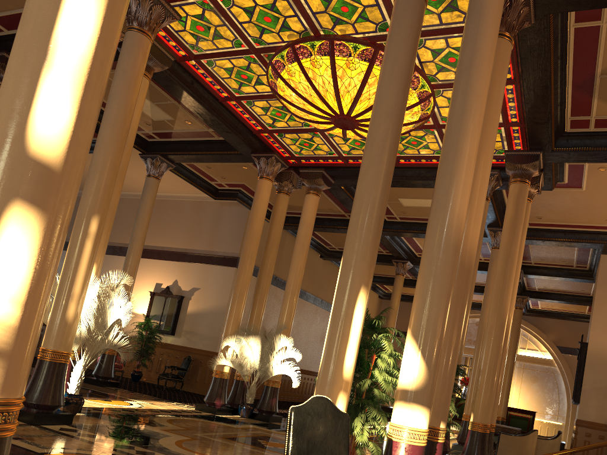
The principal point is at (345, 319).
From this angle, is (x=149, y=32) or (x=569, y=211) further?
(x=569, y=211)

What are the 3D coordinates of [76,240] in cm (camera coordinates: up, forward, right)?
(102, 667, -348)

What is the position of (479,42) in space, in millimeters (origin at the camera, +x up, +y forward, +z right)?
(2688, 5011, 1277)

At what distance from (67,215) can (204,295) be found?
14.5 meters

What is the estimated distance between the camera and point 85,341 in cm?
716

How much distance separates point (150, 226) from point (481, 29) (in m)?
15.0

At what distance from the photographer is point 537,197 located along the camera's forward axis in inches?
474

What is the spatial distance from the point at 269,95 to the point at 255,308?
4685mm

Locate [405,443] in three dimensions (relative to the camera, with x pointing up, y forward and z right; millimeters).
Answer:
(-1100, 4563, 561)

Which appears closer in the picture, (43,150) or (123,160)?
(43,150)

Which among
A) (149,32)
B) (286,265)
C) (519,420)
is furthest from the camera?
(519,420)

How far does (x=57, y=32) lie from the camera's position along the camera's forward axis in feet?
6.49

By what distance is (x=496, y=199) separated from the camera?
40.3 ft

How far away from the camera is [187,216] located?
674 inches

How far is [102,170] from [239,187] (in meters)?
8.68

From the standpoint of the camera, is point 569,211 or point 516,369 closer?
point 569,211

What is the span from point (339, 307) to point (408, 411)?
122 centimetres

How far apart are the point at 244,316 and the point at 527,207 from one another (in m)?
9.72

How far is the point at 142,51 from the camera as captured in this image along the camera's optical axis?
706 centimetres

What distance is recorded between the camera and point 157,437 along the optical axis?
275 inches

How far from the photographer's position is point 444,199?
15.9 feet

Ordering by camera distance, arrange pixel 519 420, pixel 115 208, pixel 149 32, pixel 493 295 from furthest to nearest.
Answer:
1. pixel 519 420
2. pixel 493 295
3. pixel 115 208
4. pixel 149 32

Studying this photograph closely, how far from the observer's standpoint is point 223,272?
52.9 ft
